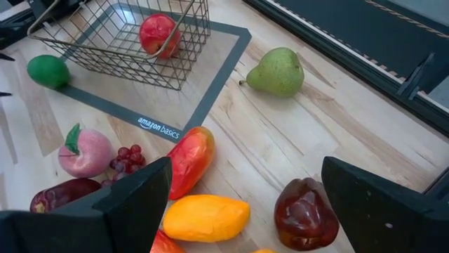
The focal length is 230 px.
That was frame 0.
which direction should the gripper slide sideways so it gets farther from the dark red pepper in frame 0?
right
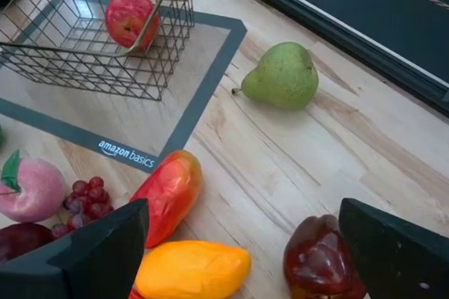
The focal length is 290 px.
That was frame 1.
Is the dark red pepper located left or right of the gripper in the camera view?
right
